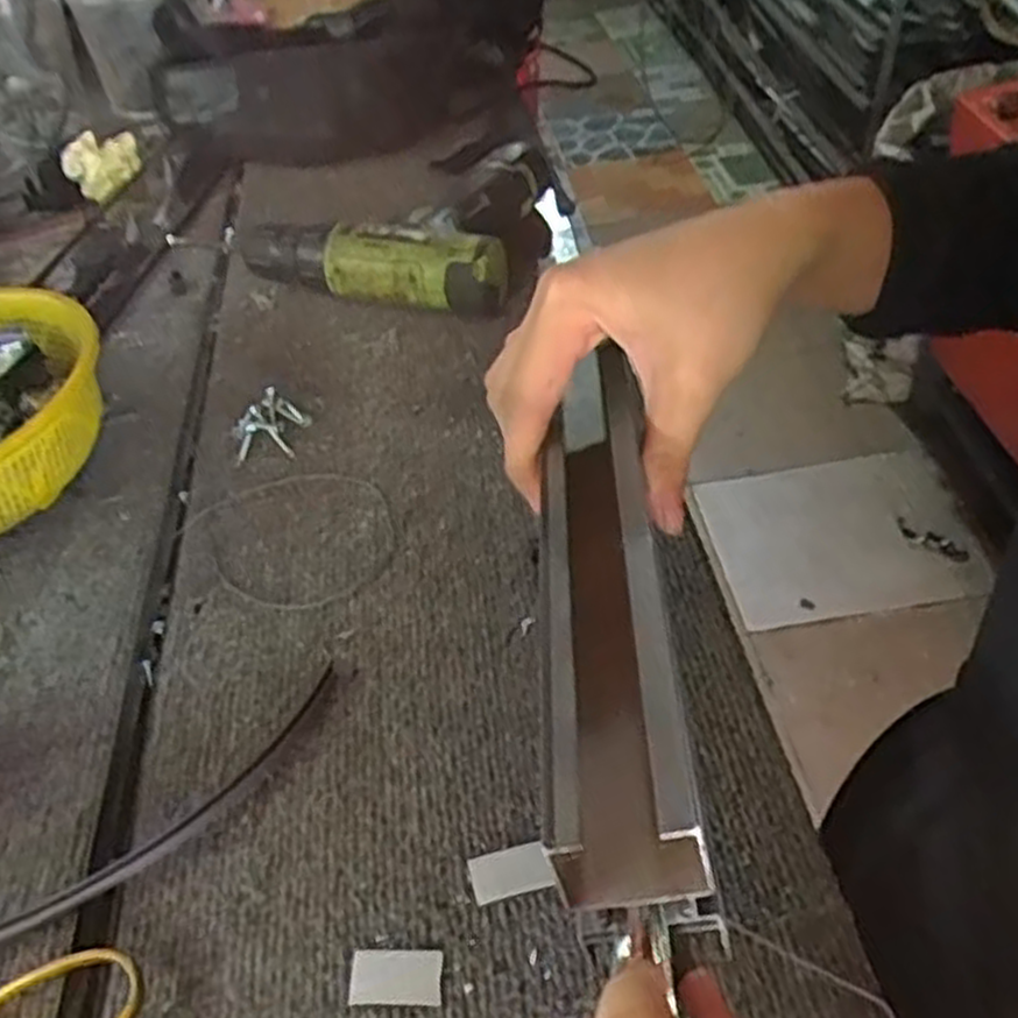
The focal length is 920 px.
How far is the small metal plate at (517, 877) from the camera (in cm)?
33.1
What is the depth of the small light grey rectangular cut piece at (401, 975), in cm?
30.8
